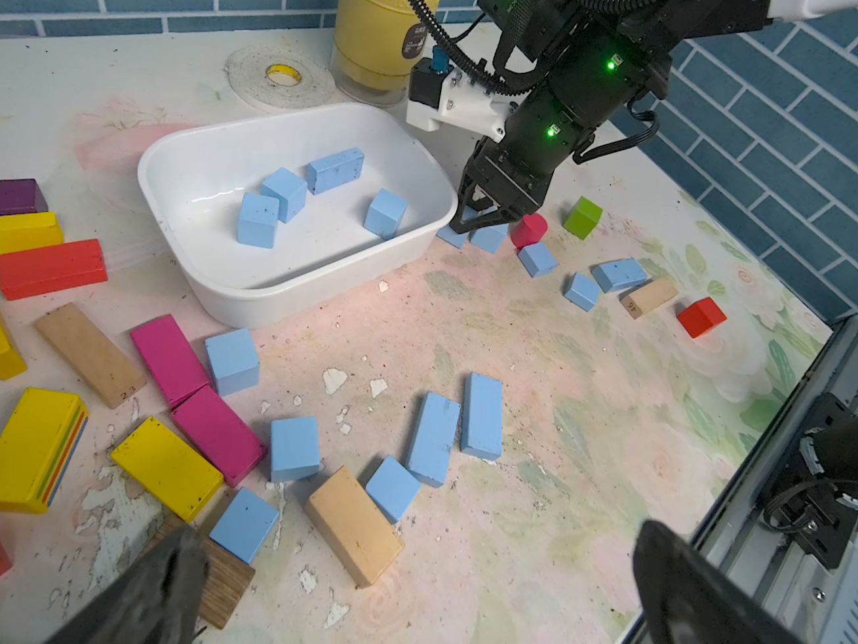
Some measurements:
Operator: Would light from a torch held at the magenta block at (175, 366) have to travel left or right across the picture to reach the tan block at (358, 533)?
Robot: Right.
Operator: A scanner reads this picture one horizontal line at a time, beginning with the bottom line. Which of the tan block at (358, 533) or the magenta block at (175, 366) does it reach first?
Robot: The tan block.
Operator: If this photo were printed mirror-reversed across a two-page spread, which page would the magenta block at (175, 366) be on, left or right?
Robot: Right.
